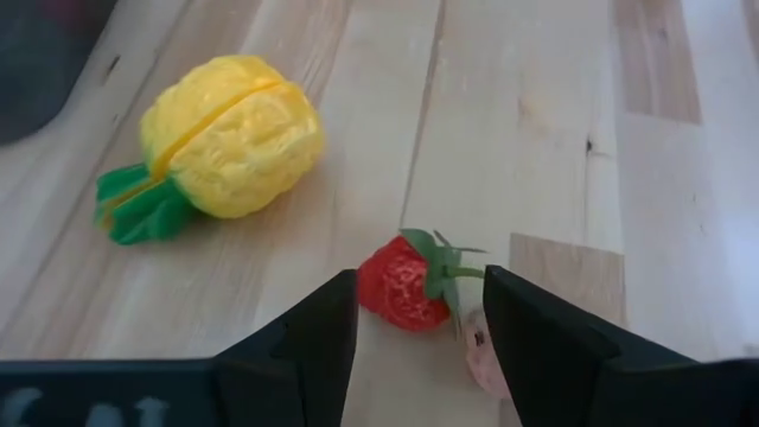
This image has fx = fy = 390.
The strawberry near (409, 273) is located 0.5 centimeters from the end effector's fingertips.
